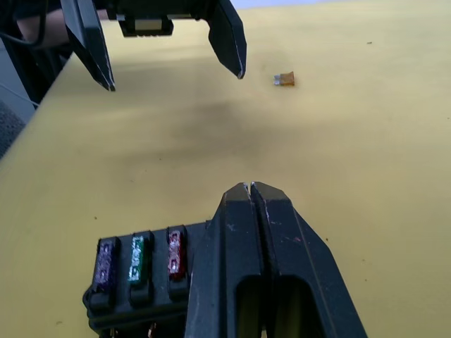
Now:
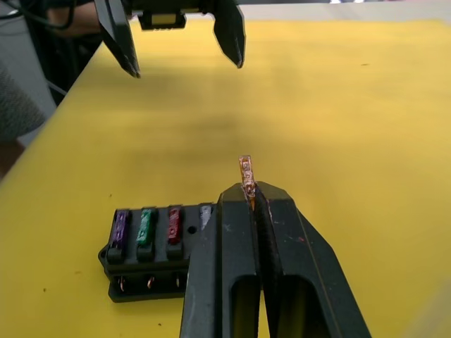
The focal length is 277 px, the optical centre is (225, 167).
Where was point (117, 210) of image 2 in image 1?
[100, 240]
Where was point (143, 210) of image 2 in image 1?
[134, 238]
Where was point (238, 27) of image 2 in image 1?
moved
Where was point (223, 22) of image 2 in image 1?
moved
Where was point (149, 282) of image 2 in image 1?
[149, 331]
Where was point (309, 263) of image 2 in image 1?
on the gripper
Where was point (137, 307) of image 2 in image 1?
out of view
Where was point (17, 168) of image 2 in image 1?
out of view
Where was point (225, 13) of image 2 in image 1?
moved
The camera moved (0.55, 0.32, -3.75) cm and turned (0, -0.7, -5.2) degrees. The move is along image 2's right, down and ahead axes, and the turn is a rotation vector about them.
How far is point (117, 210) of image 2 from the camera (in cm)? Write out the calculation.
Same point in image 1: (100, 240)
Lens distortion: small
Corrected for the turn = (100, 240) rotated by (0, 0.7, 5.2) degrees = (98, 228)
Shift in x = 98 - 117 = -19 px
Pixels from centre = 98 - 225 = -127 px
Depth = (focal length * move right - pixels from centre * move ahead) / shift = (277 * 0.55 - (-127) * (-3.75)) / (-19) = (152.35 - 476.25) / (-19) = -323.9 / (-19) = 17.0 cm
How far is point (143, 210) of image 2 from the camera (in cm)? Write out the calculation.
Same point in image 1: (134, 238)
Lens distortion: small
Corrected for the turn = (134, 238) rotated by (0, 0.7, 5.2) degrees = (132, 229)
Shift in y = 229 - 210 = 19 px
Pixels from centre = 229 - 167 = 62 px
Depth = (focal length * move down - pixels from centre * move ahead) / shift = (277 * 0.32 - 62 * (-3.75)) / 19 = (88.64 - (-232.5)) / 19 = 321.14 / 19 = 16.9 cm
